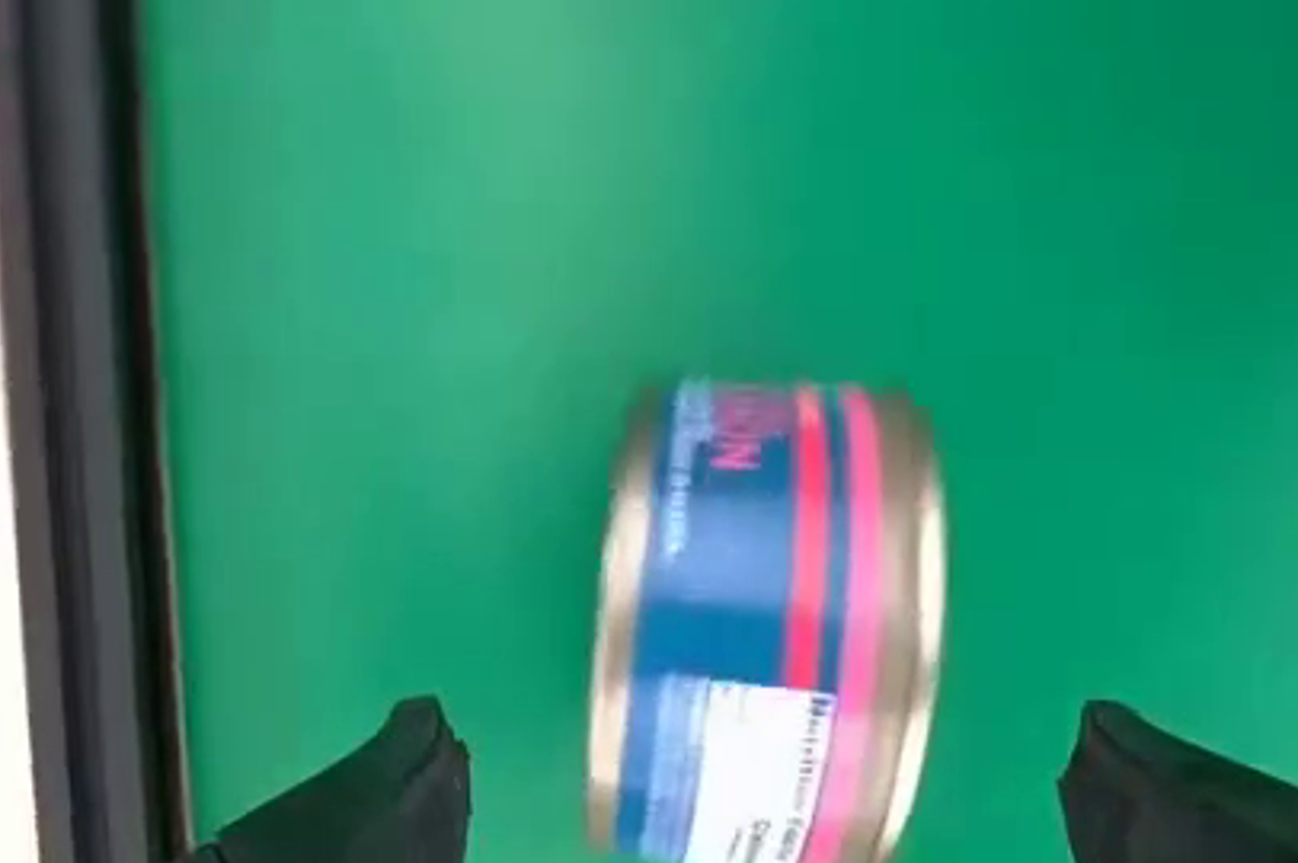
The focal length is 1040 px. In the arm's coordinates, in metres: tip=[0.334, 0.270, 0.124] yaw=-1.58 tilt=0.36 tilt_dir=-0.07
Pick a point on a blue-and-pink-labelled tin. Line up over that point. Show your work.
Blue-and-pink-labelled tin: pixel (762, 631)
Where the gripper would land: (740, 727)
Offset right in the picture ≈ 0.003 m
Offset up in the picture ≈ 0.013 m
Picture right, in the arm's axes = (cos(yaw), sin(yaw)) = (cos(-1.58), sin(-1.58)) = (-0.009, -1.000)
Picture up, in the arm's axes = (-sin(yaw), cos(yaw)) = (1.000, -0.009)
Move = offset right × picture right + offset up × picture up = 0.003 × (-0.009, -1.000) + 0.013 × (1.000, -0.009) = (0.013, -0.003) m
Goal = tip + move = (0.334, 0.270) + (0.013, -0.003) = (0.347, 0.267) m
Length of the move = √(0.013² + (-0.003)²) = 0.013 m
Lined up before the move (within 0.02 m)? 0.013 < 0.02, so yes
